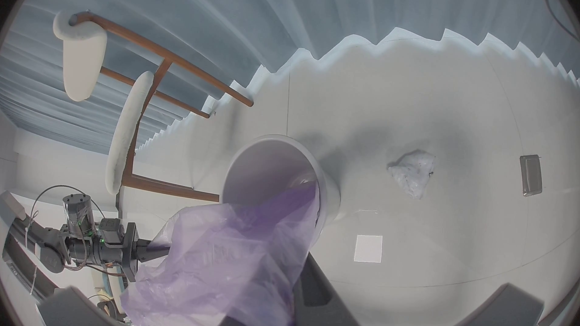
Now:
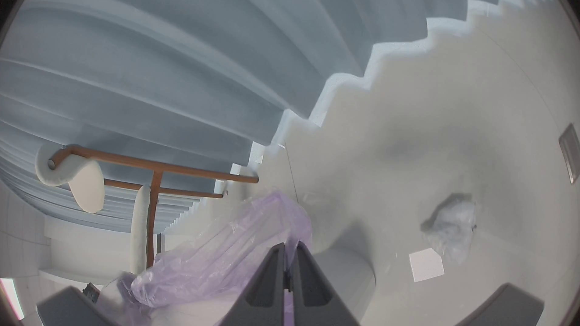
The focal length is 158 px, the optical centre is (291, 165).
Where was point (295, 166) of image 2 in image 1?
[293, 97]
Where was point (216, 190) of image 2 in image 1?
[204, 109]
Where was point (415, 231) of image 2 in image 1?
[383, 167]
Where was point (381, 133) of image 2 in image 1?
[375, 90]
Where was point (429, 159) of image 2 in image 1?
[406, 119]
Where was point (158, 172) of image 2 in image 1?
[168, 61]
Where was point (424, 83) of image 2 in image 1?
[421, 68]
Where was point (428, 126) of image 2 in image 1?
[413, 97]
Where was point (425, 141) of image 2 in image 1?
[407, 106]
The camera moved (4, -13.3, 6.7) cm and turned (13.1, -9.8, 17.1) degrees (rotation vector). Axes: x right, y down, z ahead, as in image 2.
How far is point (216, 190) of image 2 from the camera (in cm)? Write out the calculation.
In image 1: (204, 109)
Lens distortion: too large to triangulate
Estimated depth ≈ 88.9 cm
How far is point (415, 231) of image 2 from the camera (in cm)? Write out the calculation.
In image 1: (383, 167)
Lens distortion: too large to triangulate
Estimated depth ≈ 27.2 cm
